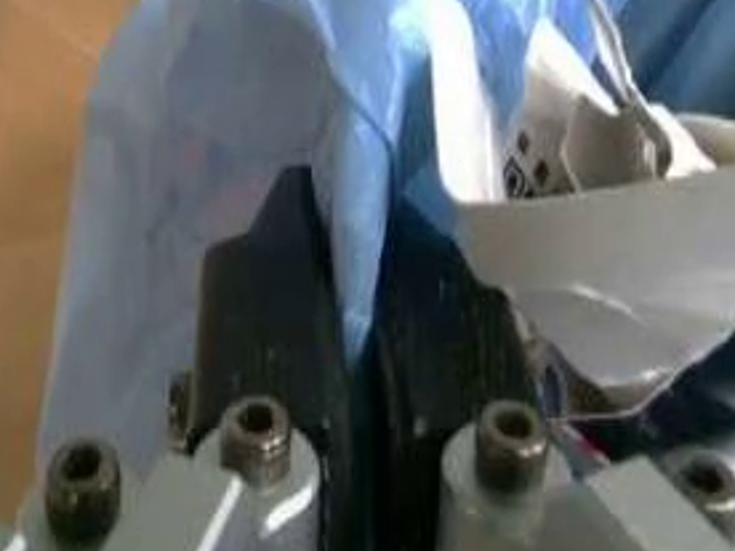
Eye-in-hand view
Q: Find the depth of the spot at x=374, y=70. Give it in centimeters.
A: The camera sees the spot at x=374, y=70 at a depth of 10.3 centimetres.
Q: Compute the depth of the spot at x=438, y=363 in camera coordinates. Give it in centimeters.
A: From the lens, the spot at x=438, y=363 is about 10.0 centimetres away.
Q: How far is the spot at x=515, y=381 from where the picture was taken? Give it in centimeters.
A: From where the picture was taken, the spot at x=515, y=381 is about 10.0 centimetres away.
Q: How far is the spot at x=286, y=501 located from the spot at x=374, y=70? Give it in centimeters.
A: The vector from the spot at x=286, y=501 to the spot at x=374, y=70 has a length of 4.0 centimetres.
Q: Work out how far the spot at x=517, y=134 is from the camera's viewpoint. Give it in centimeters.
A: The camera is separated from the spot at x=517, y=134 by 13.5 centimetres.
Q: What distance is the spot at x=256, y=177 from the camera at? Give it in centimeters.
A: Relative to the camera, the spot at x=256, y=177 sits at a depth of 13.1 centimetres.
